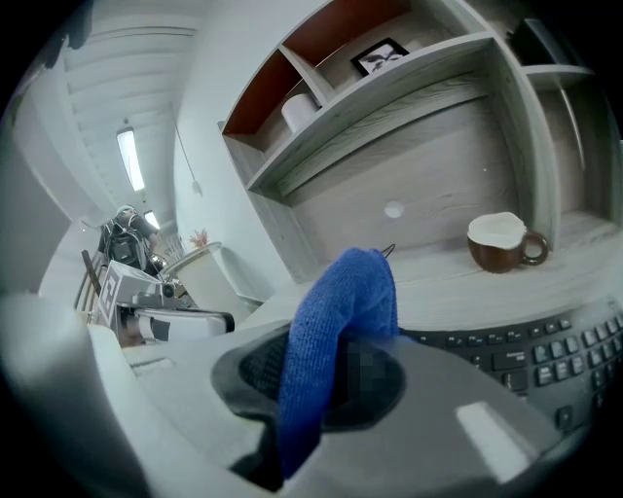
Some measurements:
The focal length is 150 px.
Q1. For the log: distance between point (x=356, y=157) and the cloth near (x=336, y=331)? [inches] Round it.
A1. 15 in.

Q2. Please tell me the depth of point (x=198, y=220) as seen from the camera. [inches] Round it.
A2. 57 in.

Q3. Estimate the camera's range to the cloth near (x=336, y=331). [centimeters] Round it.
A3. 8 cm.

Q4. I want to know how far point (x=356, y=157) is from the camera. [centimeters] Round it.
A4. 32 cm.

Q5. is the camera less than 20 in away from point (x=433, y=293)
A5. Yes.

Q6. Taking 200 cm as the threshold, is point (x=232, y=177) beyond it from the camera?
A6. No.

